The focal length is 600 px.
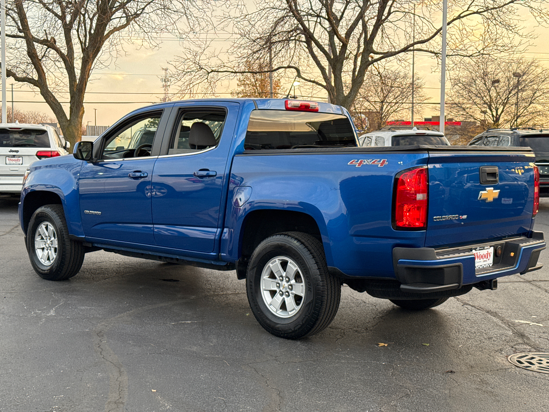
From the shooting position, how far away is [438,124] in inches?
2361

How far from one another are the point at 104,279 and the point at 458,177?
4420 millimetres

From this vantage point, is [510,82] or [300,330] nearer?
[300,330]

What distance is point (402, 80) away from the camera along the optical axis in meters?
51.3

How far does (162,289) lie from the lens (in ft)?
21.4

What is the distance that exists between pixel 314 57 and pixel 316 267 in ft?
77.1

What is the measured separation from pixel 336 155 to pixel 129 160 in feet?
8.23

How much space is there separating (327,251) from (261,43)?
22.0m

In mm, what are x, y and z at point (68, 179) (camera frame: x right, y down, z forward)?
(-2286, -291, 6625)

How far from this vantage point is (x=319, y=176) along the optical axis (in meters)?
4.47

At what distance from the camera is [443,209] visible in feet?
13.5

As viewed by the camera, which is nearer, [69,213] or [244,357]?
[244,357]

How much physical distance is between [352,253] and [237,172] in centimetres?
133

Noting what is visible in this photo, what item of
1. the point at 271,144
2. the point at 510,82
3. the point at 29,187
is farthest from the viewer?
the point at 510,82

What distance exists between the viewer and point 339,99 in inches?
1044

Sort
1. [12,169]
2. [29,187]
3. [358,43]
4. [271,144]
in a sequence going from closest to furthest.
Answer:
[271,144]
[29,187]
[12,169]
[358,43]

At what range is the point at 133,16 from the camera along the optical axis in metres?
26.1

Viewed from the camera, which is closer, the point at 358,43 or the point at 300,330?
the point at 300,330

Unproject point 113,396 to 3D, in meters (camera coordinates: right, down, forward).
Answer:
(-0.98, 1.16, 3.62)

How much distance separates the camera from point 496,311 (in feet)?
18.9

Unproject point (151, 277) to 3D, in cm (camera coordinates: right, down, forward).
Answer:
(-147, 86, 716)

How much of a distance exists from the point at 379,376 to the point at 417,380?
0.83 ft

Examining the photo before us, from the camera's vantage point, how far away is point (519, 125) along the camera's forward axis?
156ft
